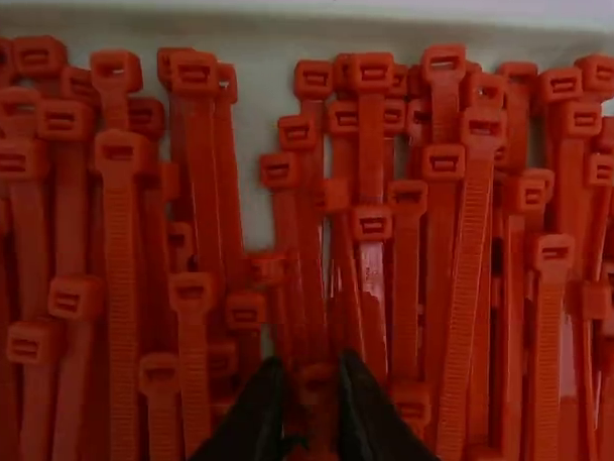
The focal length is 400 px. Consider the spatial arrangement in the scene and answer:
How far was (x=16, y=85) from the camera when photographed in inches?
3.37

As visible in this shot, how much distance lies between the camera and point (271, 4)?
0.089m

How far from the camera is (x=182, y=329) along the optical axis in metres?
0.084

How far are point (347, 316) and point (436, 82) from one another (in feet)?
0.193

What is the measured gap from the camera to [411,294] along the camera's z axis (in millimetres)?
93

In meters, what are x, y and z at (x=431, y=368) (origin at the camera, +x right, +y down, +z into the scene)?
(0.030, 0.033, 0.094)

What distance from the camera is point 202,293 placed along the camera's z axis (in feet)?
0.280

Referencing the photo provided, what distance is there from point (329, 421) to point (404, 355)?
23 mm

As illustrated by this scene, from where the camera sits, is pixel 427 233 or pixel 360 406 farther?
pixel 427 233

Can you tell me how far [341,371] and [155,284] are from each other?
0.148 ft

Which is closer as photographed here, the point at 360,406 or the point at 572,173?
the point at 360,406

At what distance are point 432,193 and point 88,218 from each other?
0.077m

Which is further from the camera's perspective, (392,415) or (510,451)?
(510,451)

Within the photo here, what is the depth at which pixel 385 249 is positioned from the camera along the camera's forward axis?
9.4cm

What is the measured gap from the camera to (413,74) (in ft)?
0.315

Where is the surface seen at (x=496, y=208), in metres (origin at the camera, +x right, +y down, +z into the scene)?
(0.046, -0.005, 0.095)

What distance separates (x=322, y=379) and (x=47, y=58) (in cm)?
9.5

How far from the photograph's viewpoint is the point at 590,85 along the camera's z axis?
0.318 ft

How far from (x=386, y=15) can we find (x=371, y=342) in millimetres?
77

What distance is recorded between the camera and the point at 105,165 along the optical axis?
7.9cm

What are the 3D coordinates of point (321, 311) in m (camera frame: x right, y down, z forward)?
(0.003, 0.019, 0.093)
